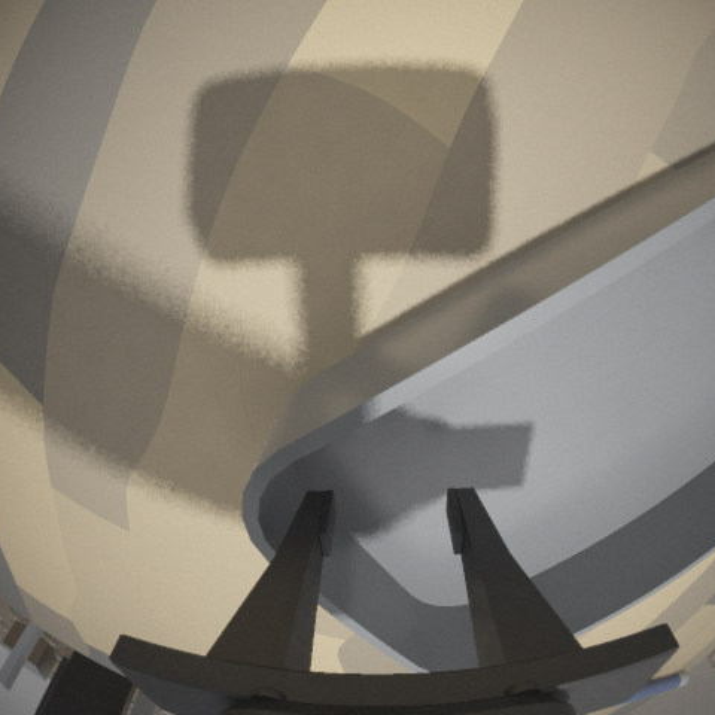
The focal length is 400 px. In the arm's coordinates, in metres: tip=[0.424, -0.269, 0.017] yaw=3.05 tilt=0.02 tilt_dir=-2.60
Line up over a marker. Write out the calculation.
Marker: pixel (660, 685)
Where the gripper would land: (388, 458)
Offset right in the image: about 0.233 m
Offset up in the image: about -0.277 m
Image right, in the arm's axes = (cos(yaw), sin(yaw)) = (cos(3.05), sin(3.05)) = (-0.996, 0.091)
Image up, in the arm's axes = (-sin(yaw), cos(yaw)) = (-0.091, -0.996)
Move = offset right * image right + offset up * image up = 0.233 * (-0.996, 0.091) + (-0.277) * (-0.091, -0.996) = (-0.207, 0.297) m
Target = tip + move = (0.424, -0.269) + (-0.207, 0.297) = (0.217, 0.028) m
Distance to move = sqrt((-0.207)^2 + 0.297^2) = 0.362 m
Lined up to begin with (within 0.02 m)? 0.362 >= 0.02, so no
